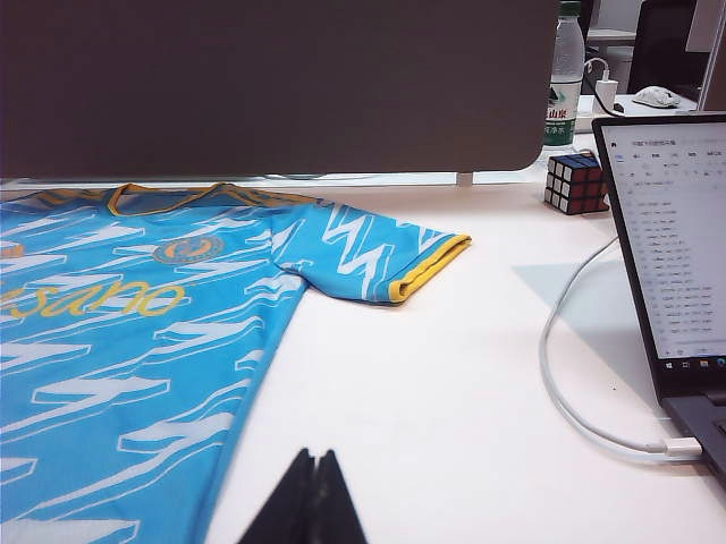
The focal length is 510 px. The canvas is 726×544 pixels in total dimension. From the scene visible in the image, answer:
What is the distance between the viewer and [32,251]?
0.583 metres

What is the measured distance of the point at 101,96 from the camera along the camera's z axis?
2.239 ft

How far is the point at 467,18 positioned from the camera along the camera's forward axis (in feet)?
2.059

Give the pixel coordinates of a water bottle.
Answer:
(566,78)

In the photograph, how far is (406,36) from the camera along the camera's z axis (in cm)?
63.7

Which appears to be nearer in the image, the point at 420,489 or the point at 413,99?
the point at 420,489

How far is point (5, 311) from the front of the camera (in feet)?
1.530

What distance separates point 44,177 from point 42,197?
30 mm

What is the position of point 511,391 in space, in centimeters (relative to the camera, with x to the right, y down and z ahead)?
(9.7, 8.3, 35.4)

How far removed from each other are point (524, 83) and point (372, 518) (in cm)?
58.3

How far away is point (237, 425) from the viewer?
0.330 meters

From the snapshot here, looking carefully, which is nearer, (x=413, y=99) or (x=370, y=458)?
(x=370, y=458)

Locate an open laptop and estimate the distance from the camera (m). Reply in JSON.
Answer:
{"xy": [669, 248], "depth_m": 0.345}

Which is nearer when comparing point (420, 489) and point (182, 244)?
point (420, 489)

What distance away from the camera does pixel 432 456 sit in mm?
305

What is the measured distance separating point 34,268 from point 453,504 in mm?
495

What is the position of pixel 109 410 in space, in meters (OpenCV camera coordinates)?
(-0.173, 0.094, 0.346)

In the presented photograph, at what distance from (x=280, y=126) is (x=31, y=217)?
348mm

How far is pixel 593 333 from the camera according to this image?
414 millimetres
